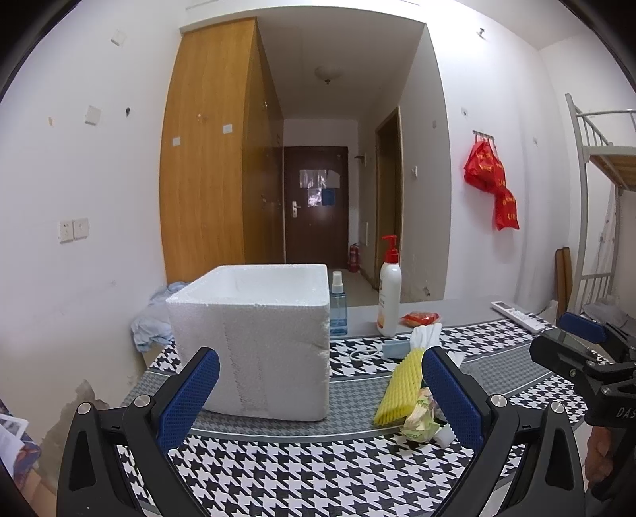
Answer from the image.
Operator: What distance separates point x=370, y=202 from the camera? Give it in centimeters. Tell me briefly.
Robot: The depth of point x=370, y=202 is 313.9 centimeters.
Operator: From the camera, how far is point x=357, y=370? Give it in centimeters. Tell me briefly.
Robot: From where the picture was taken, point x=357, y=370 is about 37.1 centimeters away.
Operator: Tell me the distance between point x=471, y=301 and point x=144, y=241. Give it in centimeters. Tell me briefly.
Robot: Straight-line distance, point x=471, y=301 to point x=144, y=241: 160.2 centimeters.
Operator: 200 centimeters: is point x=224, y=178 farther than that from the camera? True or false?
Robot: false
